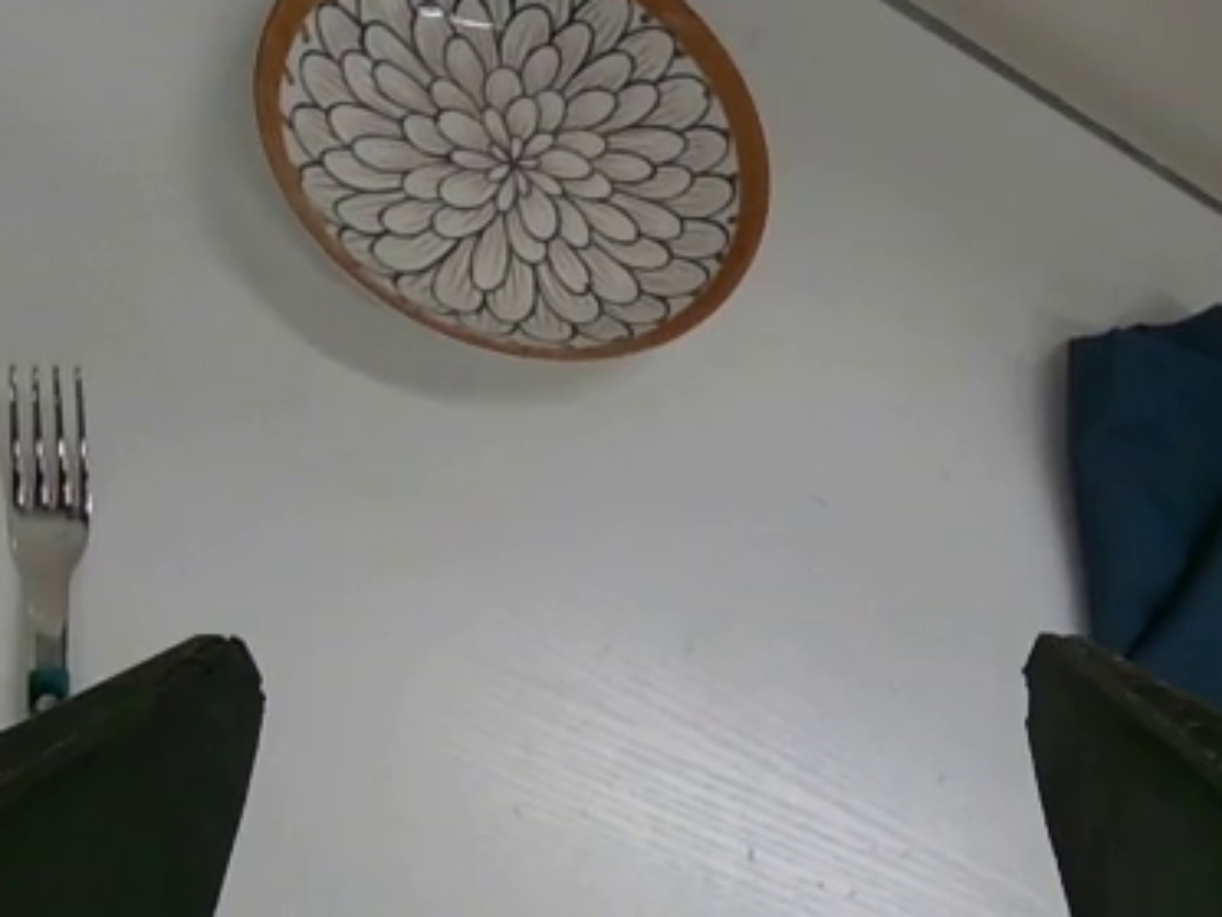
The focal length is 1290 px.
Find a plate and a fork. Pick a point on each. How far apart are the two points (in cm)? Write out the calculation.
Plate: at (514, 129), depth ≈ 52.7 cm
Fork: at (44, 504), depth ≈ 42.0 cm
Offset in the image plane ≈ 20.9 cm
Depth offset = 52.7 - 42.0 = 10.7 cm
Straight-line distance = √(offset in the image plane² + depth offset²) = √(20.9² + 10.7²) = 23.5 cm
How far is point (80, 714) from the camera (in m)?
0.115
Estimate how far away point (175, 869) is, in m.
0.127
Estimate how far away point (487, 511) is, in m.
0.478
